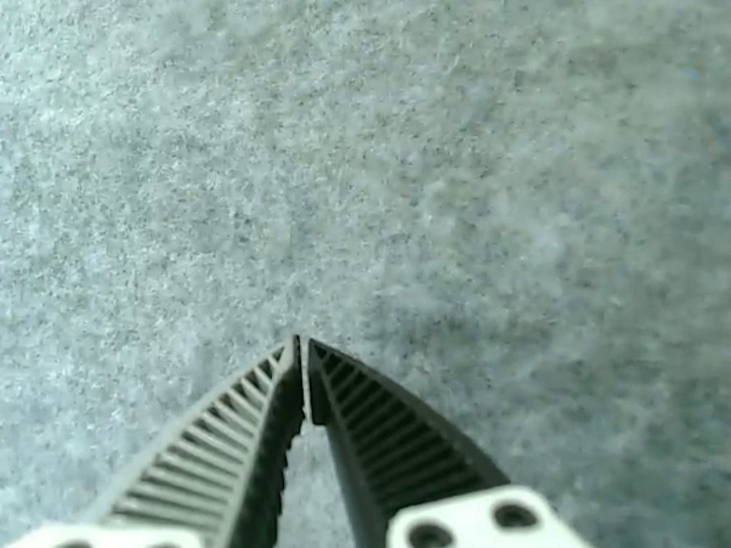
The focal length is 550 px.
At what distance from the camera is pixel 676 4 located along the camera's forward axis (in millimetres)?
164

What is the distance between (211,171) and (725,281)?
0.159 m

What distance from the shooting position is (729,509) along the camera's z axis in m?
0.132

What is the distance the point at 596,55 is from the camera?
0.545 ft

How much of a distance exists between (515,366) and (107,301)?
138 mm

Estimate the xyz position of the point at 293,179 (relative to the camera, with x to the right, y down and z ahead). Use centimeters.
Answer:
(-2.4, -3.2, 18.2)

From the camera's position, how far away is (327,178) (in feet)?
0.586

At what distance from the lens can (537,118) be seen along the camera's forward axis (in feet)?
0.544

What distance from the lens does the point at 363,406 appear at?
10.3 centimetres

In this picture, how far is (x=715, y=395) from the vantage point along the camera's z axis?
0.138 metres

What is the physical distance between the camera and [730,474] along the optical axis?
0.134 m

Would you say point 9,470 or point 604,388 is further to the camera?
point 9,470

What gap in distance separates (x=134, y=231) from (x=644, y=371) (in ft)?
0.548

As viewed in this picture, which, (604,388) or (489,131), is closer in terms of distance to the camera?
(604,388)

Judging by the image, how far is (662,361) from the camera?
143mm

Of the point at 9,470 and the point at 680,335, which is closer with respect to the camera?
the point at 680,335

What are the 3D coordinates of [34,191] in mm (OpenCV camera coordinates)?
(-127, -32, 210)

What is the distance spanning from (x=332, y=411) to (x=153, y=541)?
42 mm

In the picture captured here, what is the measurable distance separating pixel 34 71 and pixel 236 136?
0.338 feet

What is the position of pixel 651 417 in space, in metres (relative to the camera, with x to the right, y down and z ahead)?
(0.072, 0.036, 0.141)

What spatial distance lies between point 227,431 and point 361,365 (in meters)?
0.033

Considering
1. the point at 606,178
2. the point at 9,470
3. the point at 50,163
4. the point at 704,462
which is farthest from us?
the point at 50,163

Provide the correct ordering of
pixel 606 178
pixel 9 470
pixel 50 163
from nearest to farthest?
1. pixel 606 178
2. pixel 9 470
3. pixel 50 163
